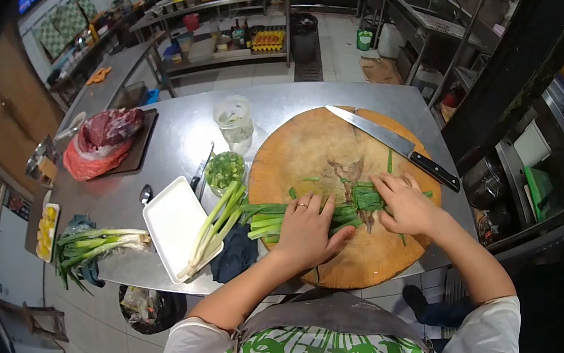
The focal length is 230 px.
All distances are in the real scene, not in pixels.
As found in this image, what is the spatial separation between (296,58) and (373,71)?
726mm

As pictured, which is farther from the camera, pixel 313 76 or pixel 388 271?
pixel 313 76

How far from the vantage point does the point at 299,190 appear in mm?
416

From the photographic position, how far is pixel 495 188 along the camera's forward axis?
0.72 meters

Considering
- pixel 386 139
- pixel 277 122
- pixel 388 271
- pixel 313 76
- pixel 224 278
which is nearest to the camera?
pixel 388 271

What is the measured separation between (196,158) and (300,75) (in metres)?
1.62

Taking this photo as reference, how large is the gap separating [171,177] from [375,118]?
51.7 cm

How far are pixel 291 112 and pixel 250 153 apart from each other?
0.541 feet

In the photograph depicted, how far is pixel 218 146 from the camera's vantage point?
1.909 feet

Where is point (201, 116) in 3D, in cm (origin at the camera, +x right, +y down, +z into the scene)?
(-24.5, -17.8, 64.1)

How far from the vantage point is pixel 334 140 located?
0.47 m

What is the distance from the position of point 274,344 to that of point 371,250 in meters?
0.23

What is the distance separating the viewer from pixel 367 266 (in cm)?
33.5

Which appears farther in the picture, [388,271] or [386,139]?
[386,139]

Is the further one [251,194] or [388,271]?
[251,194]

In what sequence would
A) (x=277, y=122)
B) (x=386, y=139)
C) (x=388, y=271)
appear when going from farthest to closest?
(x=277, y=122) → (x=386, y=139) → (x=388, y=271)

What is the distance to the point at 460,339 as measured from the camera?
183 mm

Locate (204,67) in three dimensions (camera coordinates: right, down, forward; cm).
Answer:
(-71.8, -95.8, 178.7)

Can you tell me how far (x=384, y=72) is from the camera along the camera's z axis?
180.5 centimetres

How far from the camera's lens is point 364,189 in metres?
0.40

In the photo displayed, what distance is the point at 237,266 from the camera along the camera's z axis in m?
0.42

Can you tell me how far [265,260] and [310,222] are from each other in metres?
0.09

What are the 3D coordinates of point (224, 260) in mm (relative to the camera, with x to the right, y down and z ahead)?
(-116, 160, 414)
